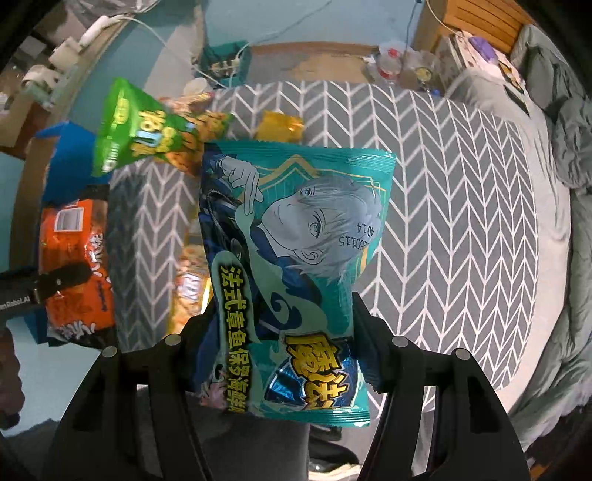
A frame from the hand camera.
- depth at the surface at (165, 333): 22.4 cm
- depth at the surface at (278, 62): 100.8 cm
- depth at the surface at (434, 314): 18.6 cm
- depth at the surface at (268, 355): 8.6 cm
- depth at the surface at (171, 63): 71.7 cm
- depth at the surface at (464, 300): 18.1 cm
